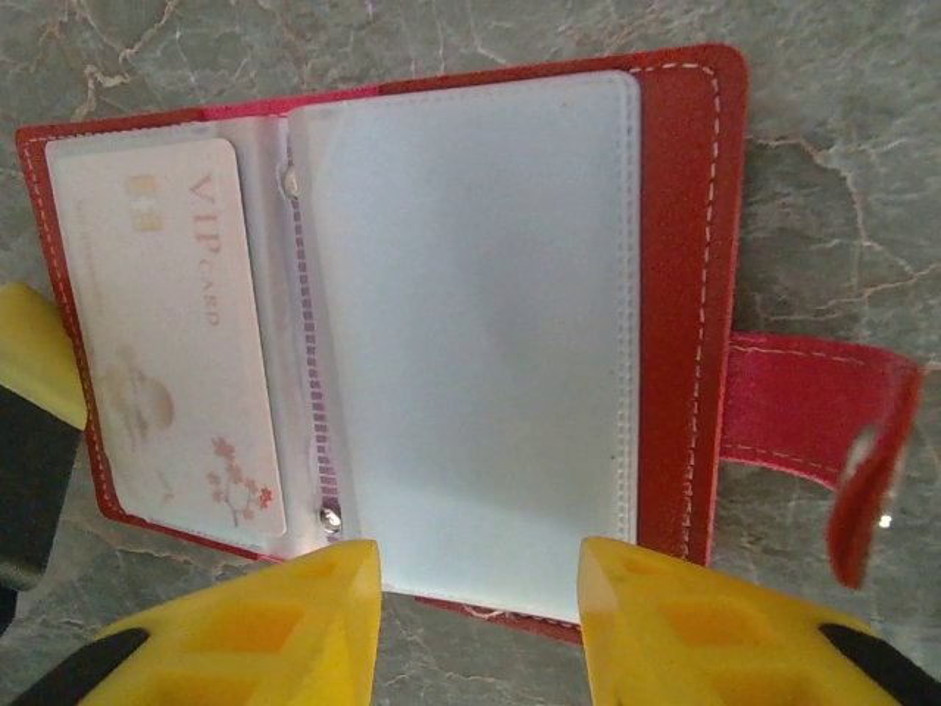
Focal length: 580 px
the whitish VIP card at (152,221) left or right of hand ... left
TCP to the whitish VIP card along tool axis (cm) ... 5.3
